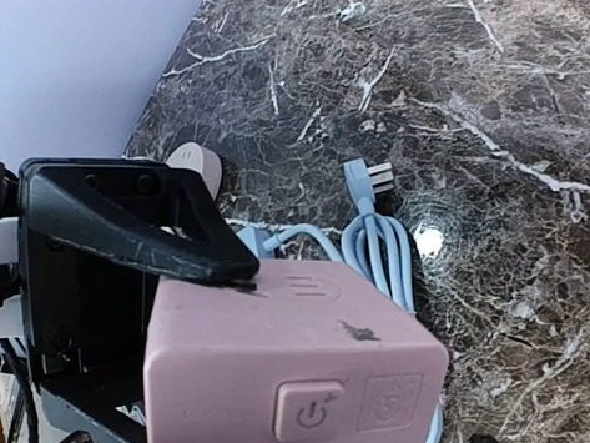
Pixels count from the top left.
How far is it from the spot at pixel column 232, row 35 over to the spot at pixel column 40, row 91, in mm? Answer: 349
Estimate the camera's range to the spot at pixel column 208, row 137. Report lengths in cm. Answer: 53.0
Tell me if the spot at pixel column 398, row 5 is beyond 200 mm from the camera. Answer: yes
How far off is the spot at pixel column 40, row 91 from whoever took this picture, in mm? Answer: 623
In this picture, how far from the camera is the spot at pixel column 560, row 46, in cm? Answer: 26.3
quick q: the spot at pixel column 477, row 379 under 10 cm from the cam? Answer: no
